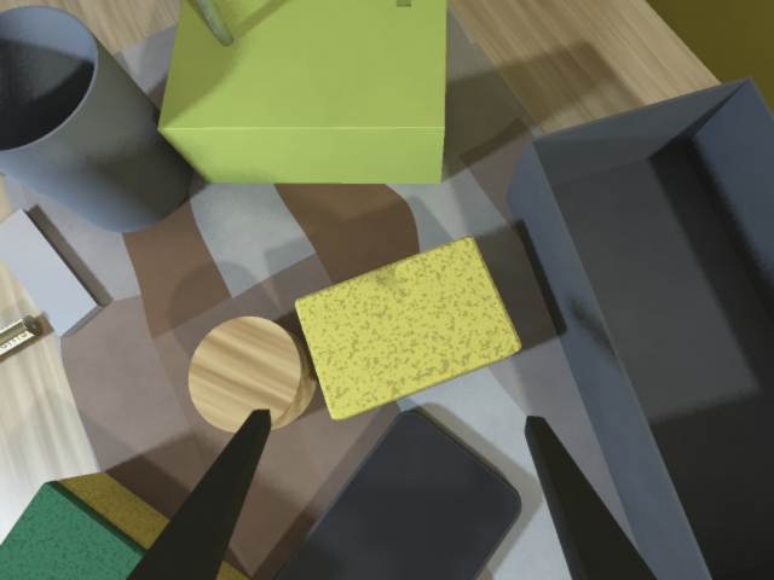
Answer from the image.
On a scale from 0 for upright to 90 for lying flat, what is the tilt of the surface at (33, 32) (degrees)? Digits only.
0
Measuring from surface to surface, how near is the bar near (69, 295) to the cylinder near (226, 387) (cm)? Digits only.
8
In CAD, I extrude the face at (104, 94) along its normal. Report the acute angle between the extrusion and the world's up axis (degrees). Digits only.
90
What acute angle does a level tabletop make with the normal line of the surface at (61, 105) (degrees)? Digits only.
0
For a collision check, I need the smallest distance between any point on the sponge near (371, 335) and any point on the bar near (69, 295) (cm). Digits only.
13
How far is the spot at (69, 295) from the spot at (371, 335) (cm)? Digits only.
19
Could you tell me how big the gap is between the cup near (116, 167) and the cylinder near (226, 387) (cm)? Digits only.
9
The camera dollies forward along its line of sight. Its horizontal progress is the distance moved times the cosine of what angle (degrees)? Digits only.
75
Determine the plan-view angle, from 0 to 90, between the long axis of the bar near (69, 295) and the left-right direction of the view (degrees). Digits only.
46
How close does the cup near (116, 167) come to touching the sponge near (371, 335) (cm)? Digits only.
11
